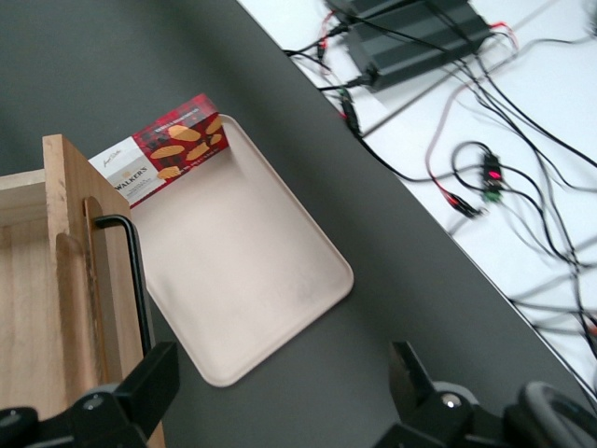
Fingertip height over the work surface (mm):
396
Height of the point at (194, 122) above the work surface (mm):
102
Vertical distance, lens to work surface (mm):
560
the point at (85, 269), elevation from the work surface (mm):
307
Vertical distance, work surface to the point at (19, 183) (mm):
273
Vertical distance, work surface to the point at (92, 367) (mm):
309
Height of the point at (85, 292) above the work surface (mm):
309
